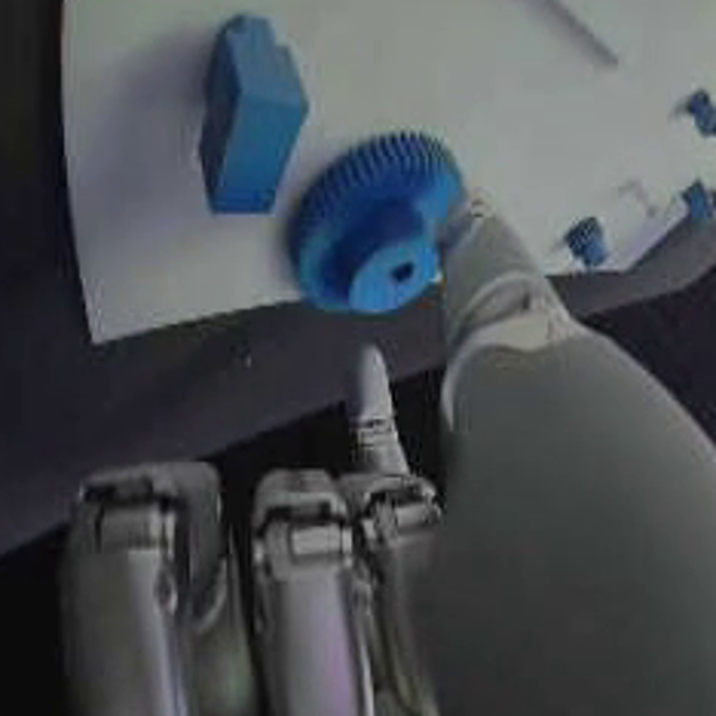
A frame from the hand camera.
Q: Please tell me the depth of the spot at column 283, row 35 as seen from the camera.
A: Its depth is about 8.0 centimeters.
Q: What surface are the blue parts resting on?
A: They are mostly resting on a white sheet laid over a dark surface.
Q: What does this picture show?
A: A grey robotic hand is reaching toward a blue gear on a white sheet, with other blue parts nearby.
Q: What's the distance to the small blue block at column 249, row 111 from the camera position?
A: The camera is 6.4 centimeters from the small blue block at column 249, row 111.
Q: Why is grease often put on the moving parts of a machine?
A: Grease reduces friction and wear between the moving parts.
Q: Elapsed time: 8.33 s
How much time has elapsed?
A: The elapsed time is 8.33 s.
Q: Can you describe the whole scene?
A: A jointed robotic hand in grey and metallic tones fills the lower part of the view, with one digit beside a blue toothed gear. A blue angular block stands near the gear on a white sheet, and some smaller blue parts lie off to the right. The sheet lies on a dark surface.
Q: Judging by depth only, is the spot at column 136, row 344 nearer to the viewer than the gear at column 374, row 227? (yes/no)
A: no
